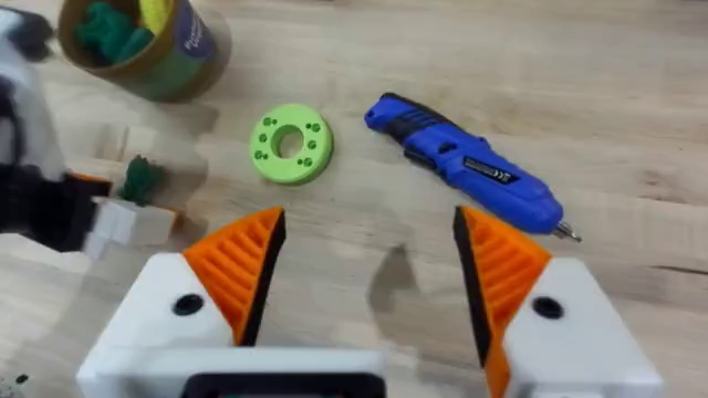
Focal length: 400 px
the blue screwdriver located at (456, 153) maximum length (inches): 8.7
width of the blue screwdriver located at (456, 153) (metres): 0.047
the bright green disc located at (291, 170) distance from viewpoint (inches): 16.6
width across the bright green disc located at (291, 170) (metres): 0.088
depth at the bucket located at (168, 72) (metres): 0.436
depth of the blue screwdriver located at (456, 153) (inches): 14.4
